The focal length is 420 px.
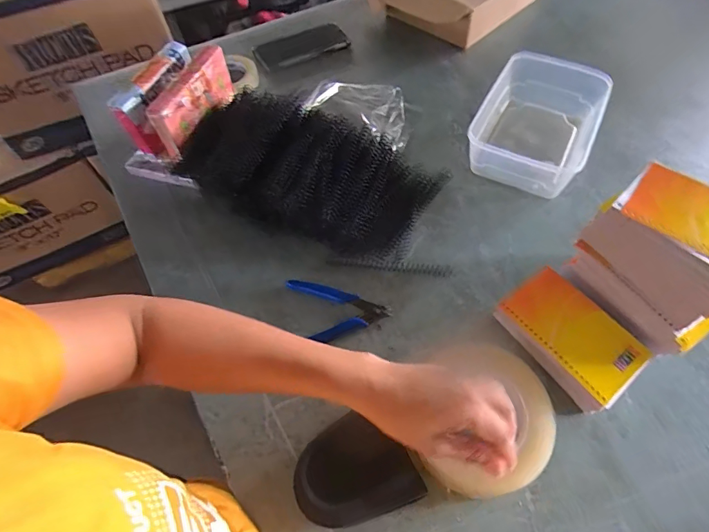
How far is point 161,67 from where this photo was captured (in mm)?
645

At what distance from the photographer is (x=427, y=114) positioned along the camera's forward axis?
2.304 ft

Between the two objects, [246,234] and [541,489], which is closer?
[541,489]

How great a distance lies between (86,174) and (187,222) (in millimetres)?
1015

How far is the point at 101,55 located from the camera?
1.23 meters

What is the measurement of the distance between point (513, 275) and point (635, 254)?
15.8 cm

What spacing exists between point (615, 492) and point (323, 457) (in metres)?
0.28

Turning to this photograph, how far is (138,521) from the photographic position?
0.22m

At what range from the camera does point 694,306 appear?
1.133 ft

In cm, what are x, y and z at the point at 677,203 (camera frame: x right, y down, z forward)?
(29.0, -5.6, 35.0)

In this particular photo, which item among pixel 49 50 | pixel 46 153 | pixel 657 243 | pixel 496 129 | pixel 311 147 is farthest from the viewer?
pixel 46 153

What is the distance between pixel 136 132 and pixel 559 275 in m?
0.59

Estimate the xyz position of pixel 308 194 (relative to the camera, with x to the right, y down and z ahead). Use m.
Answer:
(-0.054, -0.086, 0.512)

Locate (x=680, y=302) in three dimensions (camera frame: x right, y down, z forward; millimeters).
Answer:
(297, 33, 355)

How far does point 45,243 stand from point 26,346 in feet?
5.03

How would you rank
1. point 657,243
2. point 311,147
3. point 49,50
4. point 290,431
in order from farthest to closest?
point 49,50
point 311,147
point 290,431
point 657,243

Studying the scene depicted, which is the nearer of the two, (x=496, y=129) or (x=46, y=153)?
(x=496, y=129)

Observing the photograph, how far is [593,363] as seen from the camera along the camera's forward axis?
0.39m

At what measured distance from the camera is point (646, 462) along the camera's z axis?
38.4cm

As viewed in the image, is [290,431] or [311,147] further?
[311,147]

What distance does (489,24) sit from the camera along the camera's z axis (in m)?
0.81

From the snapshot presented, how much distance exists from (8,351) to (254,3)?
155.5 cm

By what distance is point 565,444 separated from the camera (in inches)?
15.57
